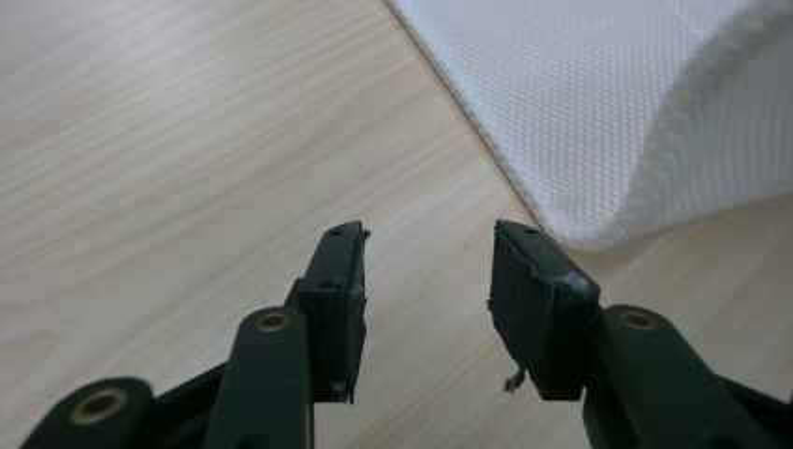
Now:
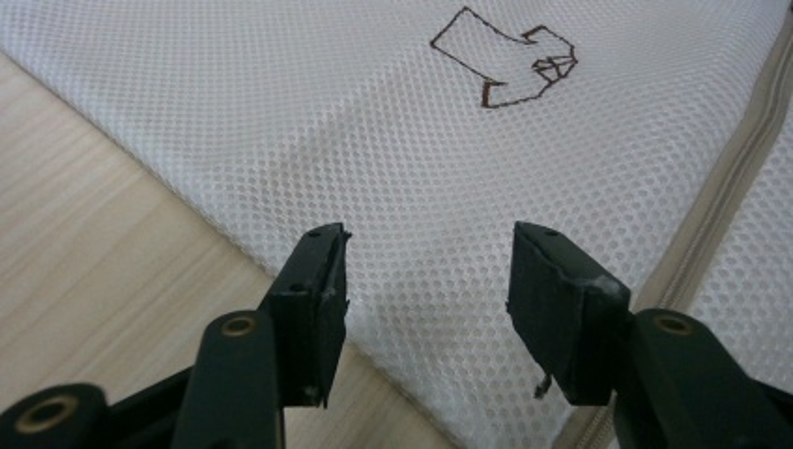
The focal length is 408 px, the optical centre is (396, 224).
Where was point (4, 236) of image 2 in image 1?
[289, 87]
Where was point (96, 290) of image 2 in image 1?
[361, 145]
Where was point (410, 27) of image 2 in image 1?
out of view
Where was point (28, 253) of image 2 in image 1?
[308, 104]
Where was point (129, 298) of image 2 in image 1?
[388, 158]
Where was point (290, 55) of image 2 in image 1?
out of view
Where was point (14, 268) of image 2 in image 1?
[298, 113]
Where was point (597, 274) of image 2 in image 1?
on the gripper
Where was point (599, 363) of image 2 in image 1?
on the gripper
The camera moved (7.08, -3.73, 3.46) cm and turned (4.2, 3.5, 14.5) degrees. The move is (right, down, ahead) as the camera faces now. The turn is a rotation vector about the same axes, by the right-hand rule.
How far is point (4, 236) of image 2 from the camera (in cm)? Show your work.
Same point in image 1: (289, 87)
Lens distortion: small
Corrected for the turn = (289, 87) rotated by (-4.2, -3.5, -14.5) degrees = (237, 151)
Parallax in x = 237 − 4 = 233 px
Pixels from centre = 237 − 396 = -159 px
Depth = (focal length × move right − pixels from centre × move ahead) ÷ parallax = (408 × 7.08 − (-159) × 3.46) ÷ 233 = (2888.64 − (-550.14)) ÷ 233 = 3438.78 ÷ 233 = 14.8 cm
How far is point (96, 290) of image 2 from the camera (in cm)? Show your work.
Same point in image 1: (361, 145)
Lens distortion: small
Corrected for the turn = (361, 145) rotated by (-4.2, -3.5, -14.5) degrees = (322, 189)
Parallax in x = 322 − 96 = 226 px
Pixels from centre = 322 − 396 = -74 px
Depth = (focal length × move right − pixels from centre × move ahead) ÷ parallax = (408 × 7.08 − (-74) × 3.46) ÷ 226 = (2888.64 − (-256.04)) ÷ 226 = 3144.68 ÷ 226 = 13.9 cm
